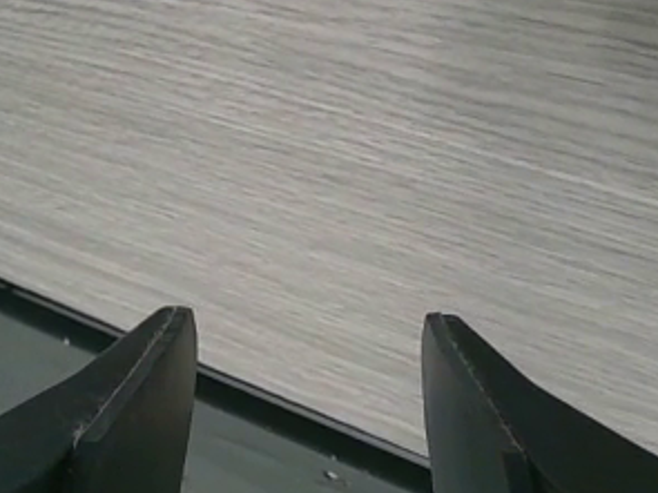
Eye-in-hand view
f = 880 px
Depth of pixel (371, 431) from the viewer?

29 centimetres

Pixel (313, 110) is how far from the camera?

23 centimetres

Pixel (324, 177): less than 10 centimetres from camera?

no

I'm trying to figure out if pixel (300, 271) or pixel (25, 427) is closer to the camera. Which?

pixel (25, 427)

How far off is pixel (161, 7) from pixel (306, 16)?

5 centimetres

